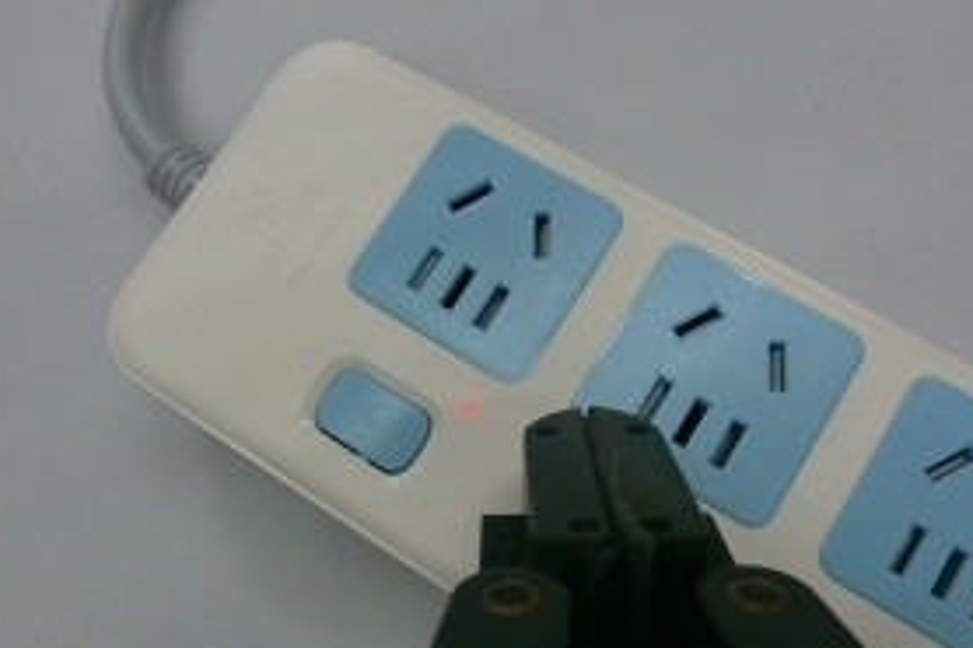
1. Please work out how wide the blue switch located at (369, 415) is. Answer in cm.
1.1 centimeters
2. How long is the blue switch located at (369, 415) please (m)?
0.018 meters
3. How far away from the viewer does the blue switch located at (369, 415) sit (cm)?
11.9 centimeters
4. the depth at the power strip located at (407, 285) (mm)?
122 millimeters
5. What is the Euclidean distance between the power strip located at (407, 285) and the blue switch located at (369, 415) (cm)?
2.2 centimeters
